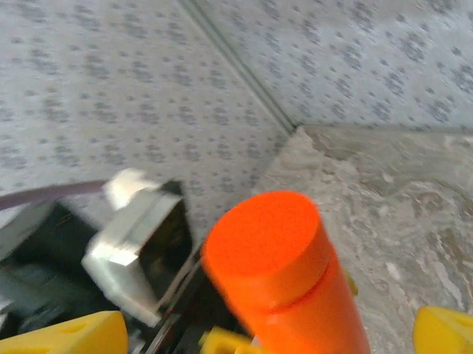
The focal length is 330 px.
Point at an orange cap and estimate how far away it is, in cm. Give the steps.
Pixel: (268, 250)
Edge pixels: (218, 285), (320, 217)
Apparent size = sqrt((320 - 218)^2 + (285 - 217)^2) = 123 px
Real size ≈ 4.7 cm
Distance = focal length * real size / apparent size = 330 * 4.7 / 123 = 12.6 cm
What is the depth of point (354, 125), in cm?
73.4
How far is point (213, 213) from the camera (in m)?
0.857
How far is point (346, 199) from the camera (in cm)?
60.8
